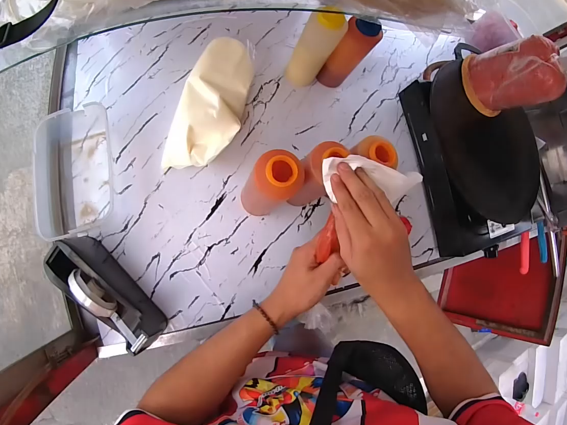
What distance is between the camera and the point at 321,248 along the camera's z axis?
1.338ft

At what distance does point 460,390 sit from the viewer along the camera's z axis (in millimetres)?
306

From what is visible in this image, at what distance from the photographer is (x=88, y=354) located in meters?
0.388

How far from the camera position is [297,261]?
1.398ft

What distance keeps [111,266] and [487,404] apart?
1.903 feet

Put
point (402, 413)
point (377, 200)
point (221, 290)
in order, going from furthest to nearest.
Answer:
1. point (221, 290)
2. point (377, 200)
3. point (402, 413)

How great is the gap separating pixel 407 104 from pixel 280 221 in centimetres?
35.2

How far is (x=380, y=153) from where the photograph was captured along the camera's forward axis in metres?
0.376

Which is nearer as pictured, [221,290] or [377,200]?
[377,200]

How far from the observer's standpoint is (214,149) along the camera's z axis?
1.575ft

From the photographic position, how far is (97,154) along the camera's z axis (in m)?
0.468

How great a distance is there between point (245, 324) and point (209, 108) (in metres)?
0.324

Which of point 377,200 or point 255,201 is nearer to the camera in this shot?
point 377,200

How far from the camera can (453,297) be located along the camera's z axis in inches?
50.70

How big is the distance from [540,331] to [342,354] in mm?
875

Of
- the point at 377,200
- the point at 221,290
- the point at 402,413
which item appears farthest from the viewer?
the point at 221,290

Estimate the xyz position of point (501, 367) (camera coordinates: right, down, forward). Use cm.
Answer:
(149.2, 102.1, 156.7)

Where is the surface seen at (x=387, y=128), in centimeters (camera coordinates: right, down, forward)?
(20.7, -17.4, 59.9)

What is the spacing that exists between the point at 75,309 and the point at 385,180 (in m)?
0.525

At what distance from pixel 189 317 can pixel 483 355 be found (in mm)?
2315

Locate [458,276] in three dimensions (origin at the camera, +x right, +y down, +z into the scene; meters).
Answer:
(0.823, 0.284, 1.288)

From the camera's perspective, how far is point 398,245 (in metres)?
0.310
